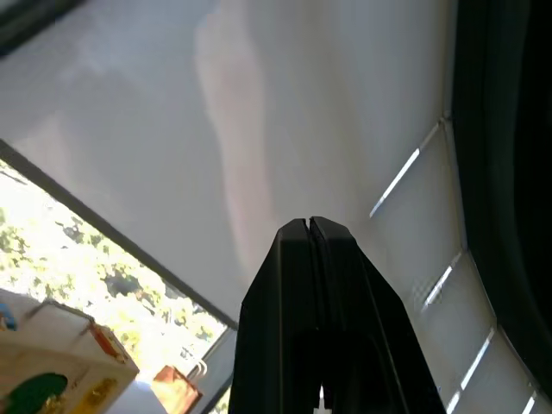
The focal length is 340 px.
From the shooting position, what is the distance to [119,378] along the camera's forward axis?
0.552m

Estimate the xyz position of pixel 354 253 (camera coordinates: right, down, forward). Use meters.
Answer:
(0.017, 0.010, 0.074)

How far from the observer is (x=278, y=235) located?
0.277ft

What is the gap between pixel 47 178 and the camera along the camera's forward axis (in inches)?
29.58

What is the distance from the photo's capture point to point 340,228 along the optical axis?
8.3 cm

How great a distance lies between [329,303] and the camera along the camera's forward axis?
2.50 inches

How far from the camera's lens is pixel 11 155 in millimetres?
706

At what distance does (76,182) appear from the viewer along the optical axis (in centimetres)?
80.1

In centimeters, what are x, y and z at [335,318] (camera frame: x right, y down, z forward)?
(1.1, 2.0, 6.1)

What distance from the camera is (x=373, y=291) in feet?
0.218

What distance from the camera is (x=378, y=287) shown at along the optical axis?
6.7 centimetres
